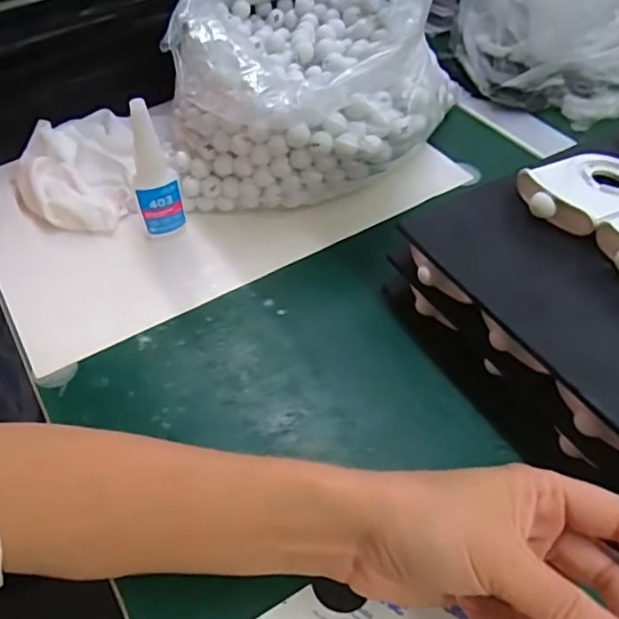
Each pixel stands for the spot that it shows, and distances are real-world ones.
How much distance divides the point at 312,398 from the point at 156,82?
357mm

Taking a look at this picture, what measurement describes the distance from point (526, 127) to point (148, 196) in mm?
391

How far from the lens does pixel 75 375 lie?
0.370 m

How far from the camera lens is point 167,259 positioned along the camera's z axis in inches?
17.46

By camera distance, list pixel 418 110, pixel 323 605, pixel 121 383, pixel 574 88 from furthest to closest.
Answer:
1. pixel 574 88
2. pixel 418 110
3. pixel 121 383
4. pixel 323 605

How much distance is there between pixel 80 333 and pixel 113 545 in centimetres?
16.7

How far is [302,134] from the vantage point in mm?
407

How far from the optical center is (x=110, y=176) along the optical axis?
472 mm

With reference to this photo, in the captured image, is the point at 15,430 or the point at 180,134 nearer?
the point at 15,430

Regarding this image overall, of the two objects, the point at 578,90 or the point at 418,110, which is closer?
the point at 418,110

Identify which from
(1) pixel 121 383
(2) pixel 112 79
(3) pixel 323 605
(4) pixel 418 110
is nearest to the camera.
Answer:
(3) pixel 323 605

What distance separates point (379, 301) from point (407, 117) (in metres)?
0.130

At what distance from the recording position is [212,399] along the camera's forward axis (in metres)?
0.365

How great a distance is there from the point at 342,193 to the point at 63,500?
0.326 metres

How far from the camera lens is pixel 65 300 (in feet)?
1.347

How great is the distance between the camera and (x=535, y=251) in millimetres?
370

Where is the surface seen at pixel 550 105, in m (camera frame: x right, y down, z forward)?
(0.230, -0.196, 0.593)

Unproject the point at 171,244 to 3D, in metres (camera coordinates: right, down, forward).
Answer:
(-0.111, -0.052, 0.456)

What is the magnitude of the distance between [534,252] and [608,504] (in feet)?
0.542

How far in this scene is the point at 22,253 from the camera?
0.444 meters

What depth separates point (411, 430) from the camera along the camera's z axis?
0.355m

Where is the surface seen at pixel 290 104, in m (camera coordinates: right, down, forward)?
(-0.013, -0.133, 0.383)
